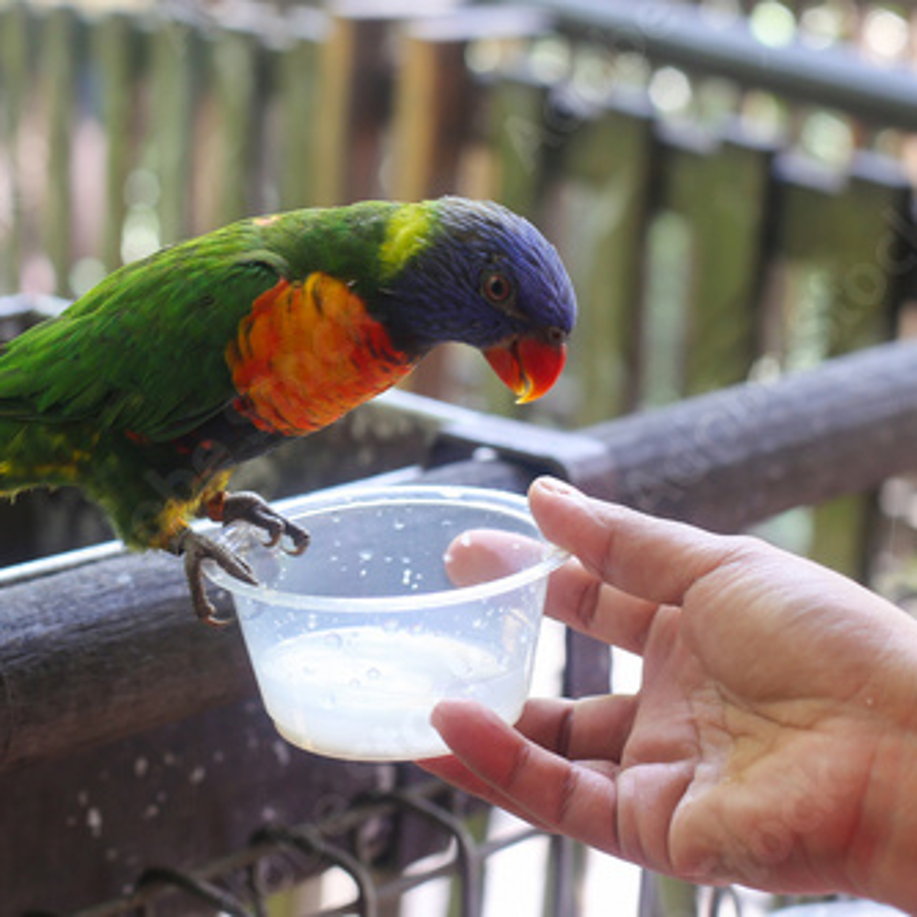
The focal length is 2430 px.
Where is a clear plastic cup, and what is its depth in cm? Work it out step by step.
Pixel: (388, 616)
Edge pixels: (251, 657), (566, 555)
Span in the image = sqrt((566 - 251)^2 + (657 - 555)^2) = 331 px
Actual span: about 8.7 cm
Distance from the camera = focal length * actual span / span in the image = 2430 * 8.7 / 331 = 63.9 cm
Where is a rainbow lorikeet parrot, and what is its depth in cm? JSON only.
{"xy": [210, 372], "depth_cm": 70.9}
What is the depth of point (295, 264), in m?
0.707
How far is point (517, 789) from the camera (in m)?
0.634
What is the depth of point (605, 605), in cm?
68.8
